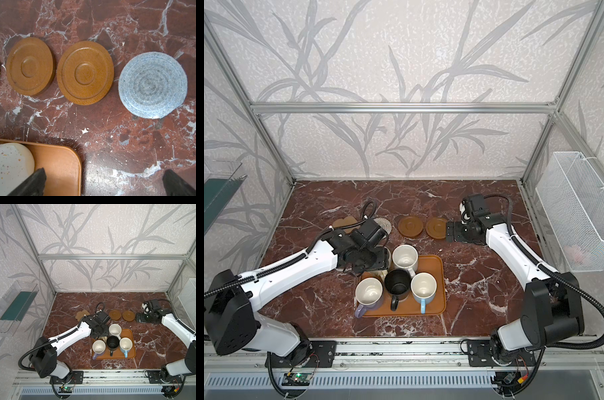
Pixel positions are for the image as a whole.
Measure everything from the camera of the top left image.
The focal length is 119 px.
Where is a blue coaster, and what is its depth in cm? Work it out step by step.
Location: (153, 85)
Edge pixels: (133, 58), (171, 112)
Size in pixels = sqrt((171 - 133)^2 + (112 - 58)^2) = 66 px
Actual size ≈ 10.5 cm
Depth = focal length * actual size / size in pixels = 119 * 10.5 / 66 = 18.9 cm
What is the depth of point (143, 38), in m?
0.209
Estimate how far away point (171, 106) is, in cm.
19.3
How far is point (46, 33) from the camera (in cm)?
24.5
